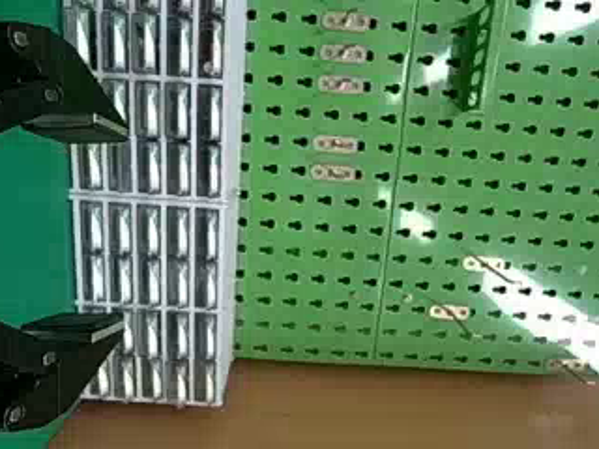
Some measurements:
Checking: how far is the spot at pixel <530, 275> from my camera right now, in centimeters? 79.4 cm.
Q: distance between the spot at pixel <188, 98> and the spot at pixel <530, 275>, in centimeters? 71.1 cm.
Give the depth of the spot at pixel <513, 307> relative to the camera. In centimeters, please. 80.7 cm.
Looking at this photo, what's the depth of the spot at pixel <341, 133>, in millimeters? 736 mm.
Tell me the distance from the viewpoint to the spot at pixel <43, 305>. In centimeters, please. 57.7 cm.
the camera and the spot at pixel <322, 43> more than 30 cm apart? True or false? True.
